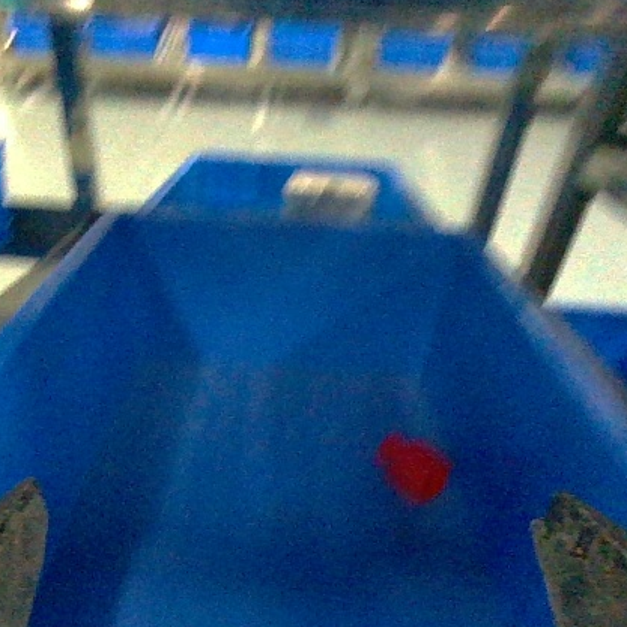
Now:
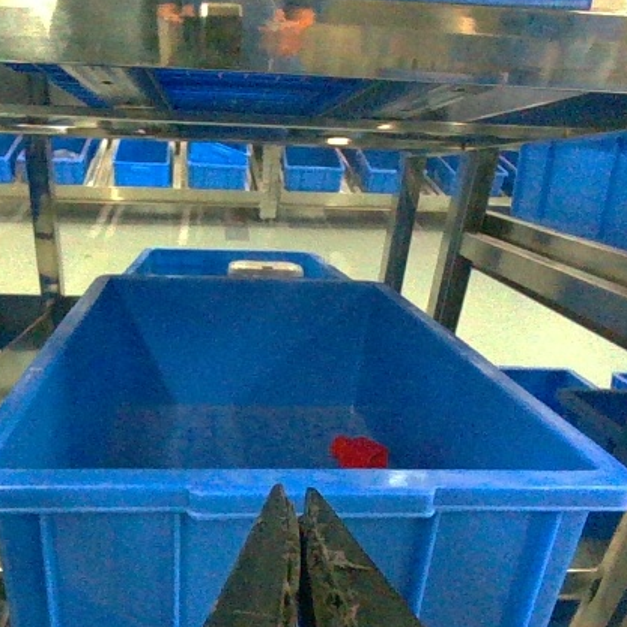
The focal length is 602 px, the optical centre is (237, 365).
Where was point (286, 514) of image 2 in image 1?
on the gripper
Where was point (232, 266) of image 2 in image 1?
[289, 185]
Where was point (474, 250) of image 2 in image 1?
[601, 173]
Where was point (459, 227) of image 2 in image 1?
[583, 144]
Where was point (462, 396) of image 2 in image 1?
[559, 443]
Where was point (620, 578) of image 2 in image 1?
out of view
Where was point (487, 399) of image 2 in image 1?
[598, 469]
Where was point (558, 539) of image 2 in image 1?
out of view
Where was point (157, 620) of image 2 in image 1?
out of view
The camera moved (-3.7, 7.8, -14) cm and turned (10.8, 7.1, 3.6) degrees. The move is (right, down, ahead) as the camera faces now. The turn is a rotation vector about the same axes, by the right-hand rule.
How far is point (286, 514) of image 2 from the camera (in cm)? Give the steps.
Match in image 1: it moves with the camera, so can't triangulate
Depth by eye: about 8.8 cm
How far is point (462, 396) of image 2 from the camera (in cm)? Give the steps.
Match in image 1: (559, 443)
Lens distortion: small
Corrected for the turn = (559, 443) rotated by (-10.8, -7.1, -3.6) degrees = (486, 537)
Disparity in y = 537 - 396 = 141 px
Pixels from centre = 537 - 365 = 172 px
Depth = (focal length * move down - pixels from centre * move ahead) / disparity = (602 * 7.8 - 172 * (-14)) / 141 = (4695.6 - (-2408)) / 141 = 7103.6 / 141 = 50.4 cm
